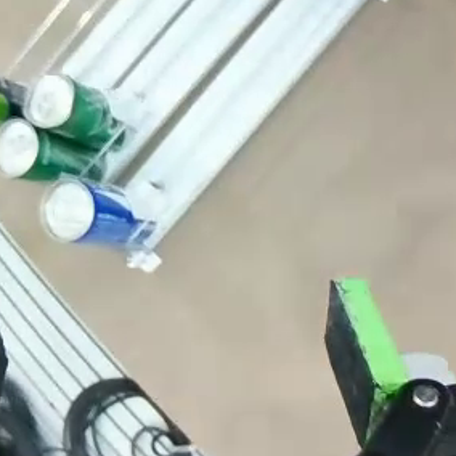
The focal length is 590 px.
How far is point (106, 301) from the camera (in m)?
0.596
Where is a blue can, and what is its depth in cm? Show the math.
Position in the image: (82, 212)
Endpoints: (95, 243), (100, 185)
Size in the image = √((100 − 95)² + (243 − 185)²) = 58 px
True size ≈ 4.8 cm
Distance from the camera = focal length × true size / size in the image = 590 × 4.8 / 58 = 48.8 cm
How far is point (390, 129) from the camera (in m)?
0.530
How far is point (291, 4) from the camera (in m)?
0.573
